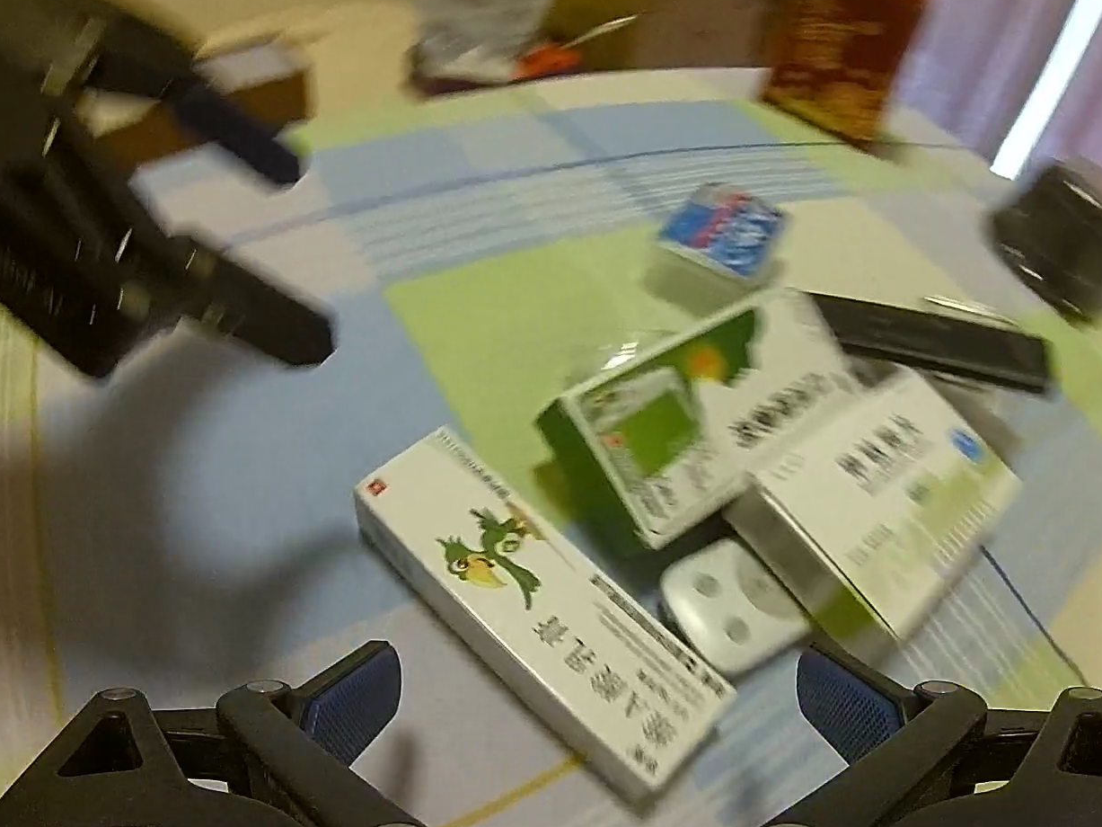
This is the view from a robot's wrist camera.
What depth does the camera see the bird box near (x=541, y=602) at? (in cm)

~18.2 centimetres.

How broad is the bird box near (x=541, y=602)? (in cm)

~4.1 centimetres.

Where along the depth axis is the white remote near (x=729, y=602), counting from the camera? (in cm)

~20.4 centimetres.

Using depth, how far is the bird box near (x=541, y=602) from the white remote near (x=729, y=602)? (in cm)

~6.1 centimetres.

